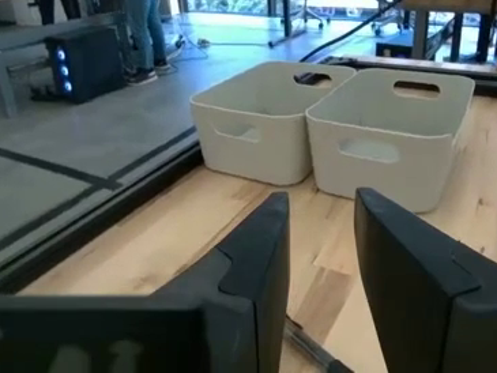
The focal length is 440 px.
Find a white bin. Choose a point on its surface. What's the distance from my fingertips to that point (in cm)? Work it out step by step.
Where the fingertips would meet: at (320, 209), depth ≈ 11.0 cm
White bin: at (379, 149), depth ≈ 40.8 cm
Ahead = object depth − fingertip depth = 40.8 − 11.0 = 29.8 cm
Right of the fingertips ≈ 8.2 cm
Down from the fingertips ≈ -0.4 cm
Distance = √(ahead² + right² + down²) = √(29.8² + 8.2² + (-0.4)²) = 30.9 cm
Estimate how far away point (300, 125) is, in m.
0.431
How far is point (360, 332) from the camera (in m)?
0.288
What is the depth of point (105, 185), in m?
2.234
